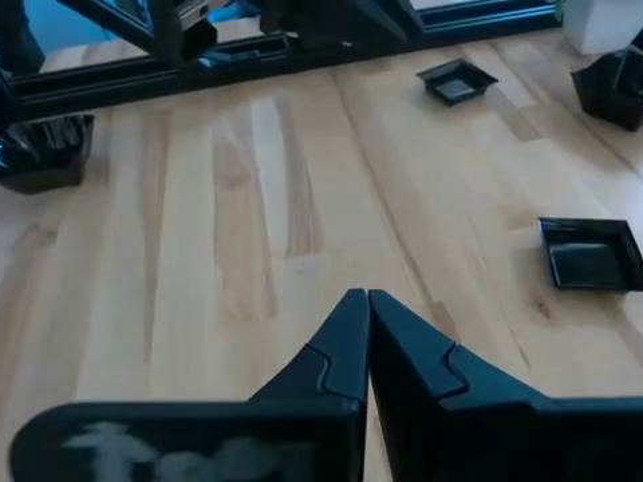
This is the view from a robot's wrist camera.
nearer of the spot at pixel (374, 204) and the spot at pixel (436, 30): spot at pixel (374, 204)
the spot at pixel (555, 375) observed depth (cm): 25.4
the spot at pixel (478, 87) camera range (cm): 44.6
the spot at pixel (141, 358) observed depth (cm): 29.0
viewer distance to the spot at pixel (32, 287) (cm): 33.8
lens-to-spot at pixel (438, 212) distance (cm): 34.9
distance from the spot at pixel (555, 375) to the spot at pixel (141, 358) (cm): 25.9
